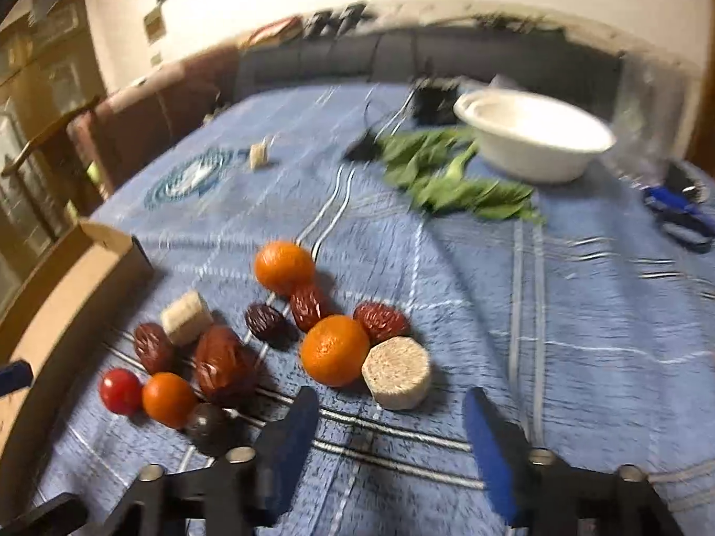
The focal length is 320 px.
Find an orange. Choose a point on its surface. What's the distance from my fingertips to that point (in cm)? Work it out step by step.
Where the fingertips would meet: at (390, 398), depth: about 12.9 cm
Orange: at (334, 349), depth: about 13.5 cm
Forward = object depth - fingertip depth = 13.5 - 12.9 = 0.6 cm
Right of the fingertips: about -2.4 cm
Down from the fingertips: about -1.9 cm
Distance = sqrt(forward^2 + right^2 + down^2) = sqrt(0.6^2 + (-2.4)^2 + (-1.9)^2) = 3.1 cm
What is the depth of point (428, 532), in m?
0.104
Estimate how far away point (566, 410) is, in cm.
12.8
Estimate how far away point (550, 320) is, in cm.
15.9
